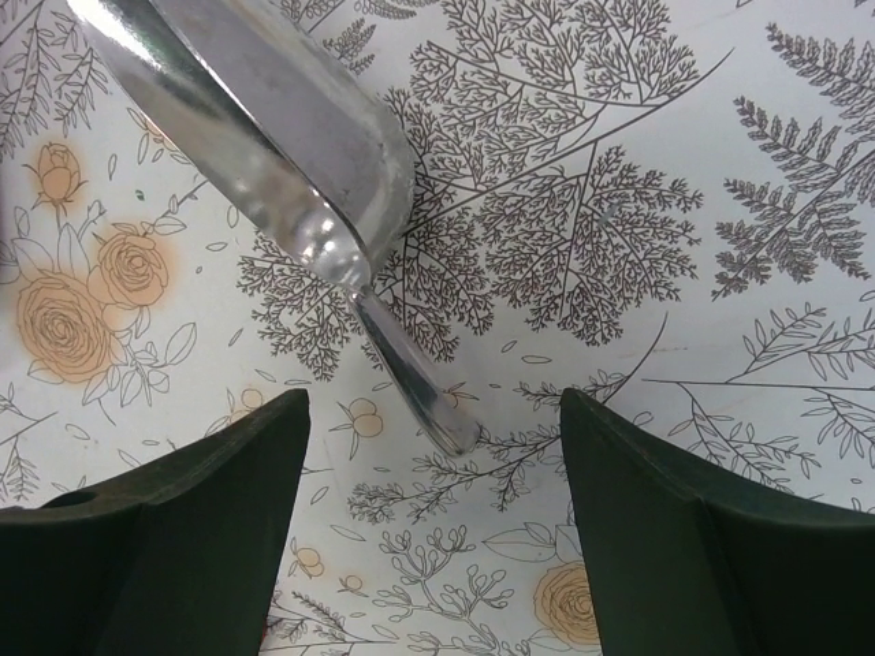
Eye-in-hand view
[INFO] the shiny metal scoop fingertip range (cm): 7.4
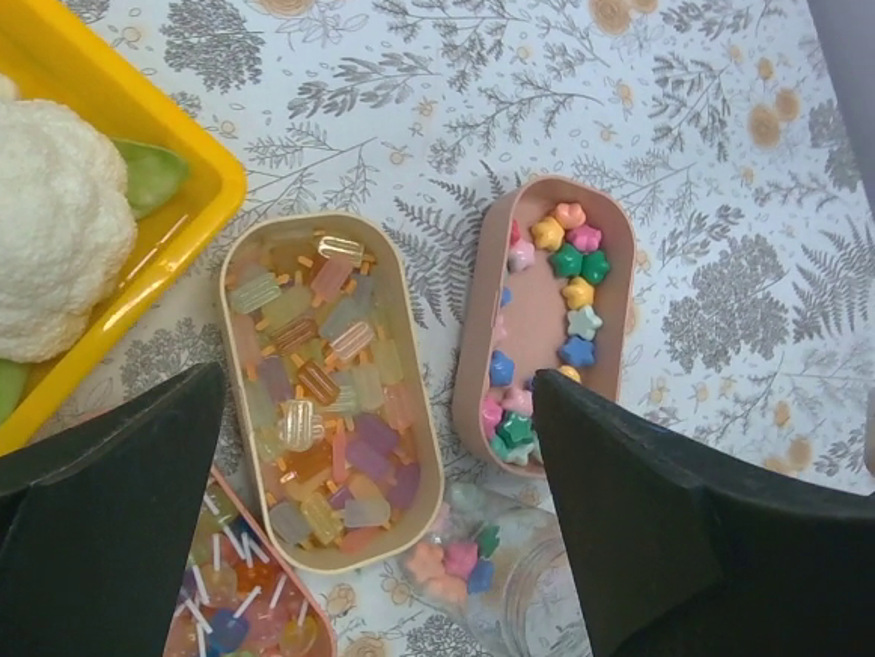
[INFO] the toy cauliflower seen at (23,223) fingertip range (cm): 16.6
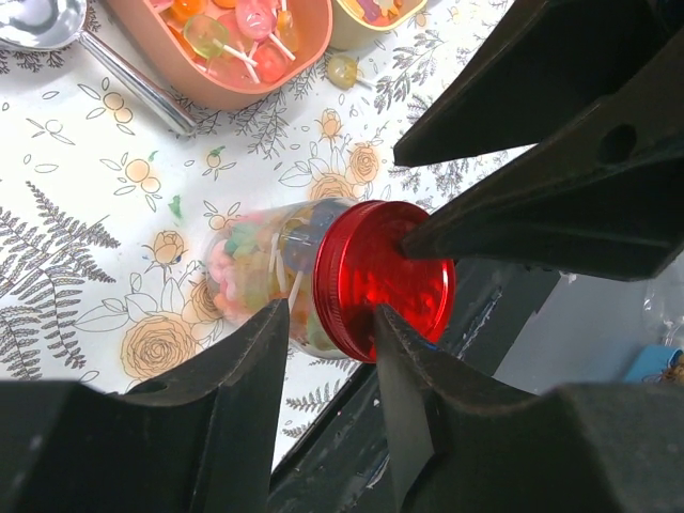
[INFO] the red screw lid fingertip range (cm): 1.8
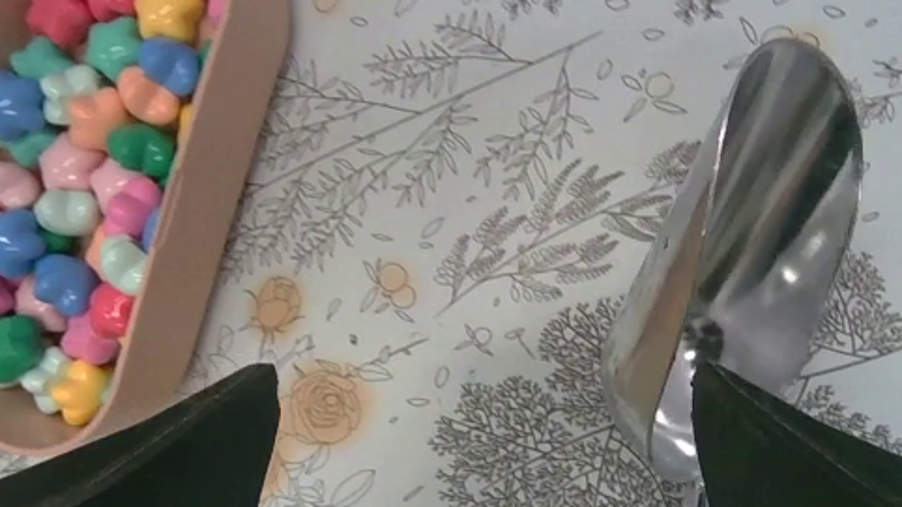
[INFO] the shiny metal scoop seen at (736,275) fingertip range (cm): 7.2
